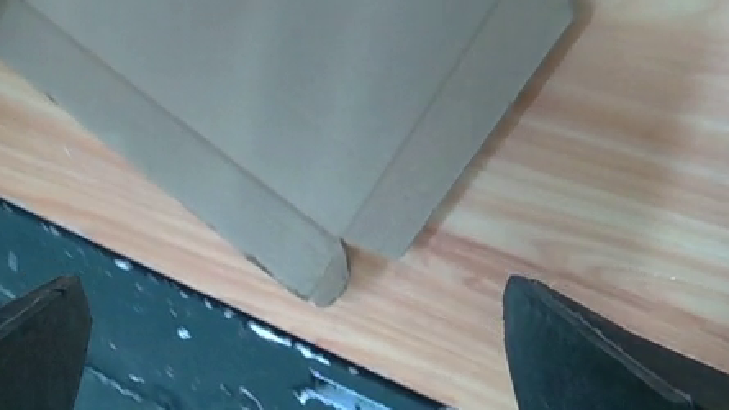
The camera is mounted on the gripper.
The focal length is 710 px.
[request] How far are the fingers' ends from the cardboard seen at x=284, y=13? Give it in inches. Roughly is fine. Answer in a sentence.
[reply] The cardboard is 6 inches away.
